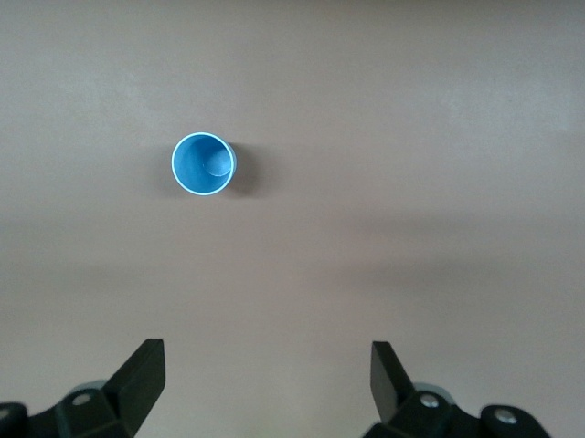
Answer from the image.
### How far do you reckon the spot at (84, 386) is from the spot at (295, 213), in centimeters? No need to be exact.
Roughly 49 centimeters

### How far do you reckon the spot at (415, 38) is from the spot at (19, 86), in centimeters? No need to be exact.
Roughly 59 centimeters

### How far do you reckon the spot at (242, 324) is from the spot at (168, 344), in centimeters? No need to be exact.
Roughly 14 centimeters

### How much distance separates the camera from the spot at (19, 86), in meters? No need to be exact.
Roughly 0.52 meters

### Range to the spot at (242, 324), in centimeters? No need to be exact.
Roughly 61 centimeters

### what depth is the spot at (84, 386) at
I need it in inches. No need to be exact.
Roughly 25 inches

